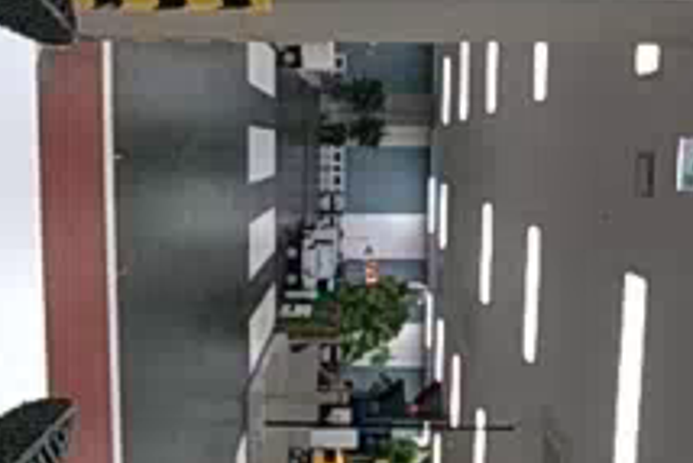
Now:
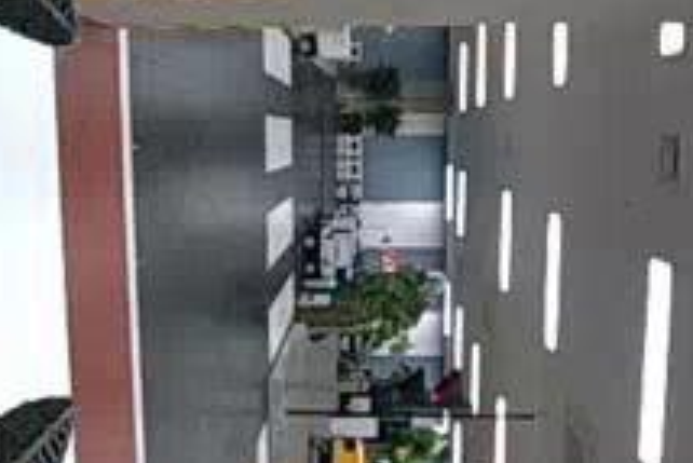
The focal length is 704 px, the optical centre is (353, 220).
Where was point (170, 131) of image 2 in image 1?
[152, 142]
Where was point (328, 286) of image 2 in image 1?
[310, 297]
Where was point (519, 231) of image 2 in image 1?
[500, 244]
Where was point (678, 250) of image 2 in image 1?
[652, 264]
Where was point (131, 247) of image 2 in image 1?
[111, 257]
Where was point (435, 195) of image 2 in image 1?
[418, 208]
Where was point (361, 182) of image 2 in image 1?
[344, 194]
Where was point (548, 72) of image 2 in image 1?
[529, 88]
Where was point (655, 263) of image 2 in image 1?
[630, 277]
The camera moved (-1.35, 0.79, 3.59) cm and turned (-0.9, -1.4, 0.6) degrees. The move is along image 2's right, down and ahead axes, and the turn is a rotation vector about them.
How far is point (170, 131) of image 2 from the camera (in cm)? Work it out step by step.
Same point in image 1: (152, 142)
Lens distortion: small
Without the rotation = (152, 142) rotated by (0.9, 1.4, -0.6) degrees = (169, 133)
Disparity in y = 133 - 131 = 2 px, too small to triangulate
Depth ≈ 362.7 cm
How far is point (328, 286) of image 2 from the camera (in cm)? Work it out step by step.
Same point in image 1: (310, 297)
Lens distortion: small
Without the rotation = (310, 297) rotated by (0.9, 1.4, -0.6) degrees = (328, 286)
Disparity in x = 328 - 328 = 0 px, too small to triangulate
Depth ≈ 954.6 cm
